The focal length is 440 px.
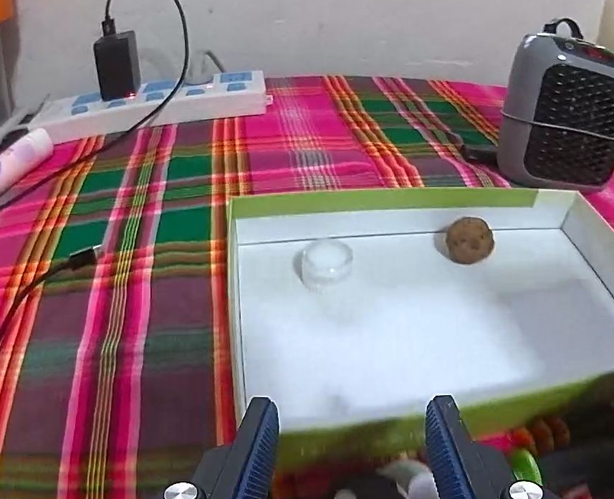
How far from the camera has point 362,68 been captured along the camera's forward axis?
59.3 cm

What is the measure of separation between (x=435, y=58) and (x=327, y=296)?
1.662 ft

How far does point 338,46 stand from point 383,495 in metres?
0.572

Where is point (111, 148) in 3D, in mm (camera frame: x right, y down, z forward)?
(-184, -98, 380)

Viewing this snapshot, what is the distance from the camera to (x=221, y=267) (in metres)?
0.254

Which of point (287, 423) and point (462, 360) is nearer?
point (287, 423)

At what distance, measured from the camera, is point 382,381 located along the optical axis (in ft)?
0.641

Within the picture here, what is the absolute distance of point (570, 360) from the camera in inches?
7.99

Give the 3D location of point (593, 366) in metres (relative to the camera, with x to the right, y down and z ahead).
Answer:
(0.157, 0.062, 0.199)

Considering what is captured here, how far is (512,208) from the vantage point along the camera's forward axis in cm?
27.6

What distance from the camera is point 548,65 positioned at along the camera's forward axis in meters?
0.269

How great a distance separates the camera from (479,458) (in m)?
0.082

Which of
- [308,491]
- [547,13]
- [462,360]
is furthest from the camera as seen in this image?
[547,13]

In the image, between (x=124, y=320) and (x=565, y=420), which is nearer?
(x=565, y=420)

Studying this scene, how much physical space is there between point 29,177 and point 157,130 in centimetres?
13.3

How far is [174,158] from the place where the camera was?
0.357m

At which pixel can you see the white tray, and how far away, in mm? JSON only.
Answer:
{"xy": [423, 339], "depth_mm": 215}

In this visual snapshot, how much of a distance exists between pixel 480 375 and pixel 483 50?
57.2 cm
